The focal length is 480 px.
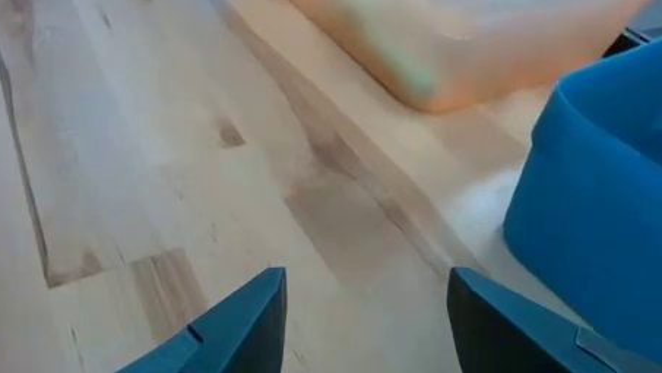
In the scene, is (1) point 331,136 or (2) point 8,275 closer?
(2) point 8,275

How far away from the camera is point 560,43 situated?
0.27 m

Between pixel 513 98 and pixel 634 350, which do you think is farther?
pixel 513 98

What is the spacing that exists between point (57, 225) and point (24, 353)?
0.159 feet

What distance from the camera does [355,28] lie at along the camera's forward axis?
0.895 feet

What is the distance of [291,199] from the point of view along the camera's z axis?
0.20 meters

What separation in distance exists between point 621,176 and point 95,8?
11.08 inches

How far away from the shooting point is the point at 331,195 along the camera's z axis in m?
0.20

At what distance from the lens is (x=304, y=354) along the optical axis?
14.8 cm

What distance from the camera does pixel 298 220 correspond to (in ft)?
0.62

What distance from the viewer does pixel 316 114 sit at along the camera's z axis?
9.46 inches

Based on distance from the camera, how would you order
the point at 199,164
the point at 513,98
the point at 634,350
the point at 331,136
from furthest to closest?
the point at 513,98, the point at 331,136, the point at 199,164, the point at 634,350

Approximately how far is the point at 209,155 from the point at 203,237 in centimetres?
4.5

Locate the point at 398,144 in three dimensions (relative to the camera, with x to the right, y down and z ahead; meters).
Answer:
(0.033, -0.020, 0.234)

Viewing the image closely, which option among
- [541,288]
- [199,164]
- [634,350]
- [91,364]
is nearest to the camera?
[91,364]

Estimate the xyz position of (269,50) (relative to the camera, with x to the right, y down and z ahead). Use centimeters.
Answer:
(-3.5, -7.7, 27.7)

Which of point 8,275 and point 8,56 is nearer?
point 8,275

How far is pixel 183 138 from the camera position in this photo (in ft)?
0.70

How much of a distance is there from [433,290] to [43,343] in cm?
12.8

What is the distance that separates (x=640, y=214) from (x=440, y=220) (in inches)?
3.03

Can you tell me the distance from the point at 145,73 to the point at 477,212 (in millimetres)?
174

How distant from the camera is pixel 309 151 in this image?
0.719 ft

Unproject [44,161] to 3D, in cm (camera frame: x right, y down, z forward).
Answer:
(-11.3, -1.0, 19.0)
